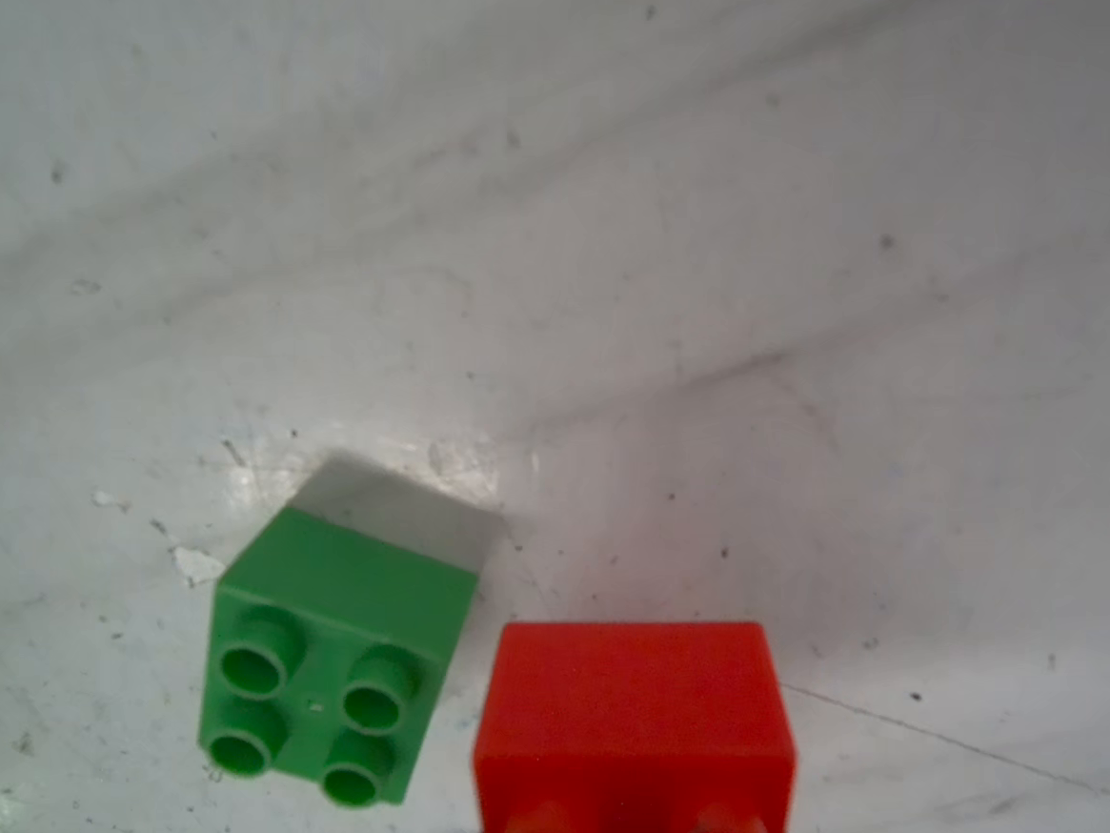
Q: Where along the depth axis is the green base cube seen at (338, 613), counting from the camera? [m]
A: Approx. 0.088 metres
Q: Give your best guess for how wide the green base cube seen at (338, 613) is. [m]
A: Approx. 0.031 metres
